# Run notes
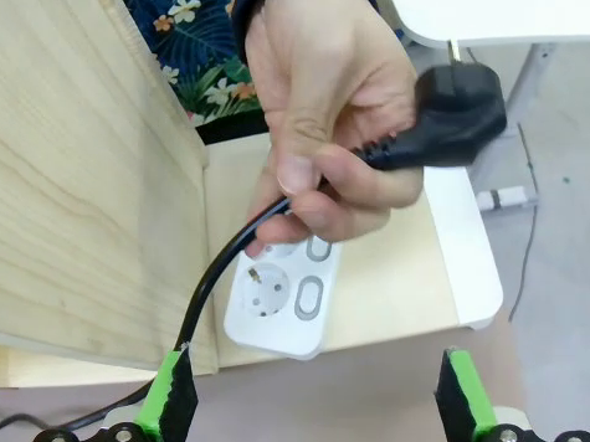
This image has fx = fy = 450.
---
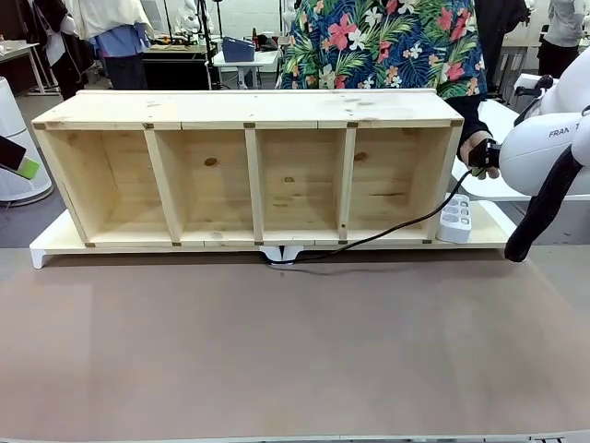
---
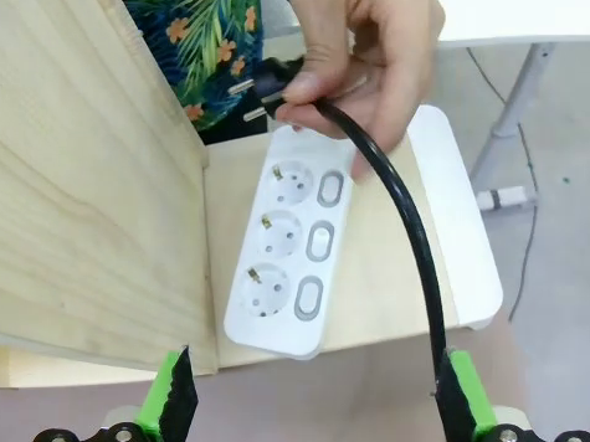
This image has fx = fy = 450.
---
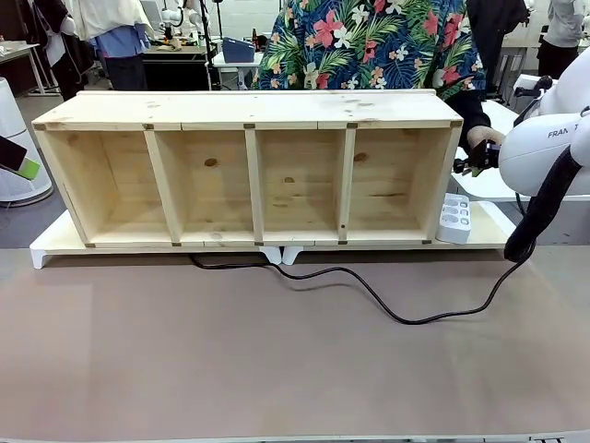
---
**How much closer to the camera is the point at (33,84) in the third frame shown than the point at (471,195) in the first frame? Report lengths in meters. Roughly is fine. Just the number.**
0.21

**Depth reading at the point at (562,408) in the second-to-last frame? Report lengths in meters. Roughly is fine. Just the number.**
1.08

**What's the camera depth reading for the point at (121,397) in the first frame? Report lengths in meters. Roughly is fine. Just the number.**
0.38

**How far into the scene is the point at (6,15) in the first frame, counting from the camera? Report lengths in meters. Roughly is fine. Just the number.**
0.12

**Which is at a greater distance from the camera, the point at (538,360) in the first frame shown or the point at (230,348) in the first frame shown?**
point at (538,360) in the first frame shown

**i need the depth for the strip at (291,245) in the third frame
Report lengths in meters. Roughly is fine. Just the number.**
0.33

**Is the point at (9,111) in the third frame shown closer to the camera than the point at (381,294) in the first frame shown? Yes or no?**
yes

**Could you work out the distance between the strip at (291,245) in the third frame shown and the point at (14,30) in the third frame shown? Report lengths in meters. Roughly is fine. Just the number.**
0.24

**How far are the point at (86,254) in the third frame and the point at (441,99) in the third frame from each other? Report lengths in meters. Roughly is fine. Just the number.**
1.56

